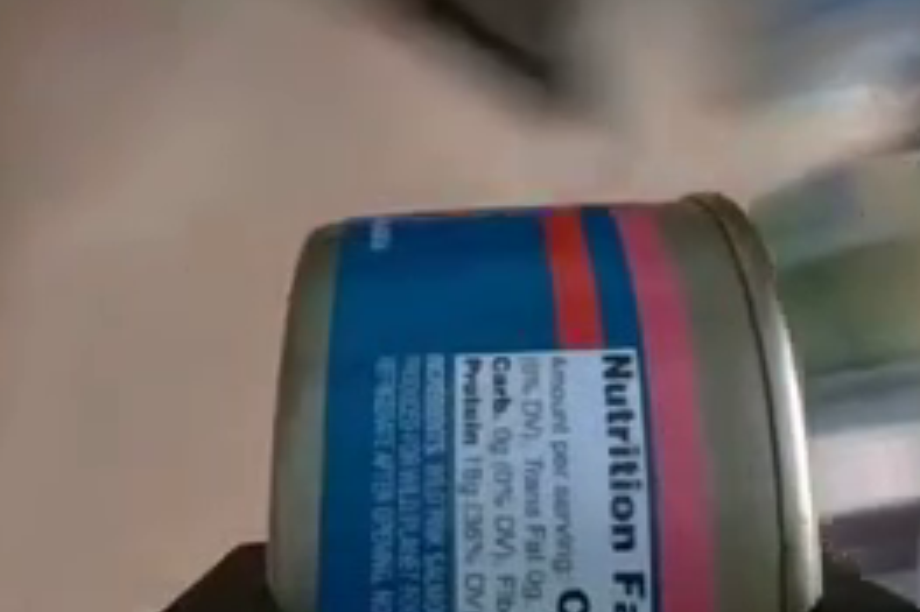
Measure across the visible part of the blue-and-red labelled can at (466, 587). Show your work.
True span: about 4.4 cm
Endpoints: (274, 587), (816, 587)
Span in the image = 816 - 274 = 542 px
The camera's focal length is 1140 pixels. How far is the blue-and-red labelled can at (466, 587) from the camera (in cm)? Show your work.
Distance = focal length * true span / span in the image = 1140 * 4.4 / 542 = 9.3 cm
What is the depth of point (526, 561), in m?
0.092
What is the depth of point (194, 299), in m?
0.407
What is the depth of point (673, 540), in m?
0.092
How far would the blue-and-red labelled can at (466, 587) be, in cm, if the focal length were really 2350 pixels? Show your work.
Distance = focal length * true span / span in the image = 2350 * 4.4 / 542 = 19.1 cm
